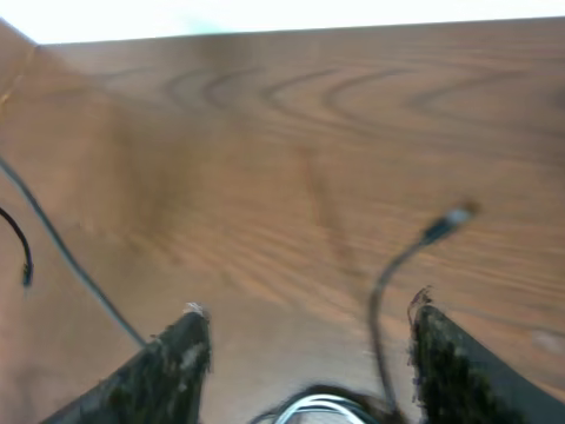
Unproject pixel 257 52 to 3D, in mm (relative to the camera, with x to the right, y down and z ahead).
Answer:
(-35, -228, 547)

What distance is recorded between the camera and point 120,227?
1.820 ft

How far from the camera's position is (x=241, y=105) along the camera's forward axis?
525 millimetres

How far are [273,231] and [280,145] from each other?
0.361 feet

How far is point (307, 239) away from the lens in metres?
0.408

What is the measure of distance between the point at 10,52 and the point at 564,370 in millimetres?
1125

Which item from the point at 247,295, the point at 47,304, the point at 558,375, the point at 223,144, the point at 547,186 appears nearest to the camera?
the point at 558,375

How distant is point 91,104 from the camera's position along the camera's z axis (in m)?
0.710

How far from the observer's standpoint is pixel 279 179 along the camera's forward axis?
45.2 centimetres

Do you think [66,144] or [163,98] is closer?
[163,98]

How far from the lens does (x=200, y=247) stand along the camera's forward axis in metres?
0.473

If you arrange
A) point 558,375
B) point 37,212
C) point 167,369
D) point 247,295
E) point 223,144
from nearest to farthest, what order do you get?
point 167,369 → point 558,375 → point 247,295 → point 223,144 → point 37,212

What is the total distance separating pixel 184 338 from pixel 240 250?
1.209ft

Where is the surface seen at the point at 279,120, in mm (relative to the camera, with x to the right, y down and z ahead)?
(-3, -115, 483)

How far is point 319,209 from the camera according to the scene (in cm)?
41.4

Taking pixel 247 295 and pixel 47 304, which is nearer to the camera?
pixel 247 295

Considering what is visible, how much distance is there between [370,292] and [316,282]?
0.188 ft

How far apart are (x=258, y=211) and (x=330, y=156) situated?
105 millimetres

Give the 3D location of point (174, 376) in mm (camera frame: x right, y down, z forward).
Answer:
(-19, 29, 69)

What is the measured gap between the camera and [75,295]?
550 mm

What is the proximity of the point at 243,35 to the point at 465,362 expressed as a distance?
59.0 centimetres

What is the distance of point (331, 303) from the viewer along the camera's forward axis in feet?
1.220

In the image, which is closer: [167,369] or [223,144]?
[167,369]
